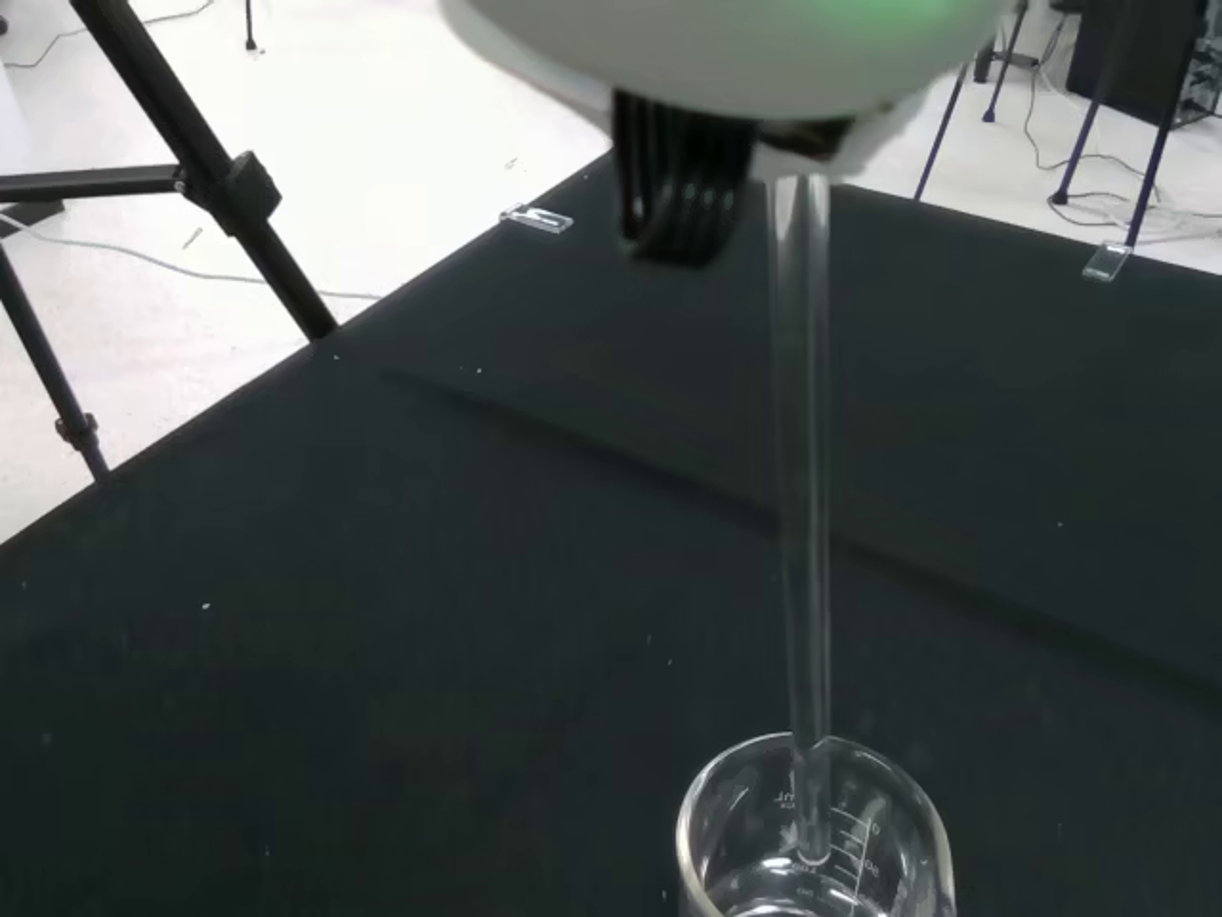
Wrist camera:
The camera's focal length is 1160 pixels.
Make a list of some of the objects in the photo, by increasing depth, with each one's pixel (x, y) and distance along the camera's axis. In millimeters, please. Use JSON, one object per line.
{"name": "glass beaker", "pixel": [736, 830], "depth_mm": 330}
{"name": "black tripod", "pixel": [239, 195], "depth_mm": 620}

